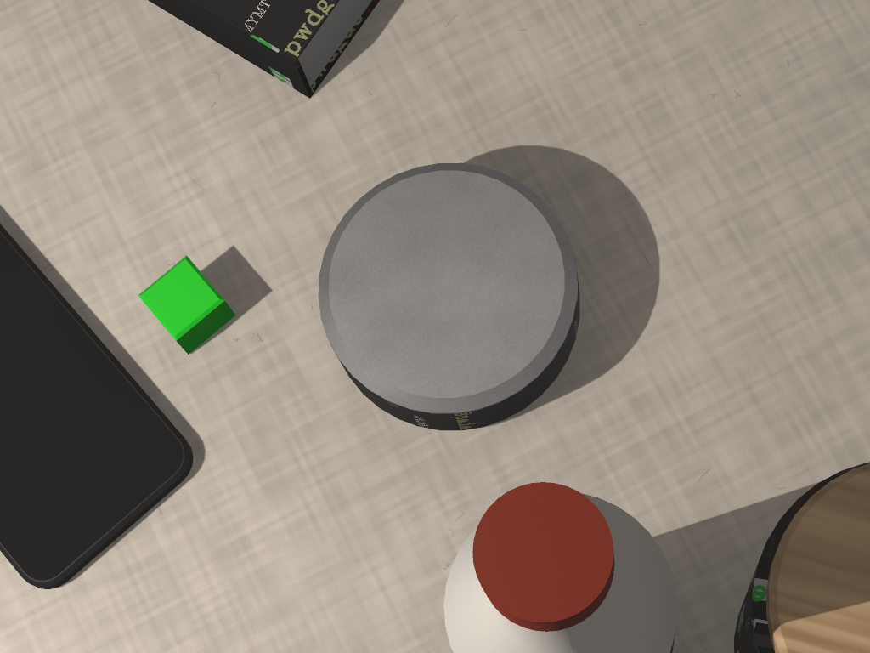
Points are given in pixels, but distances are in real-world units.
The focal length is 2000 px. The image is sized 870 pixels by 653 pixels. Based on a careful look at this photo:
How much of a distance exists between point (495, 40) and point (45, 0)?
6.52 inches

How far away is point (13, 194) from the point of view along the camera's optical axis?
0.709 m

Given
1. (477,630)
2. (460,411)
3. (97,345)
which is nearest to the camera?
(477,630)

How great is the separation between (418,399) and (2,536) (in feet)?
0.490

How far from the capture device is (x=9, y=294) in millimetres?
691

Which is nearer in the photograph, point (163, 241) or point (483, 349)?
point (483, 349)

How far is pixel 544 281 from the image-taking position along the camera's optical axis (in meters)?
0.645

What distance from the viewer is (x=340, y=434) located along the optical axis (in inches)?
26.56

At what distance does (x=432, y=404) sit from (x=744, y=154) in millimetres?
144

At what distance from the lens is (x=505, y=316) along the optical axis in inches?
25.32

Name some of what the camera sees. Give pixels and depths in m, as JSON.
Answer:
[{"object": "can", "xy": [450, 296], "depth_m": 0.647}, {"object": "bottle", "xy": [559, 579], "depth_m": 0.424}]

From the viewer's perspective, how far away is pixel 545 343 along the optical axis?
2.099 feet

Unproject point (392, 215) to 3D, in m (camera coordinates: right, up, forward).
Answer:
(-0.014, 0.036, 0.656)

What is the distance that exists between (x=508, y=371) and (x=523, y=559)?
0.216m

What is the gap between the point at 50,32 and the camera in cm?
72.4

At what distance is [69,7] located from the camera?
72.6cm

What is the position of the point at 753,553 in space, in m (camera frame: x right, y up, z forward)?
(0.103, -0.074, 0.651)

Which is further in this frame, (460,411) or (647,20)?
(647,20)
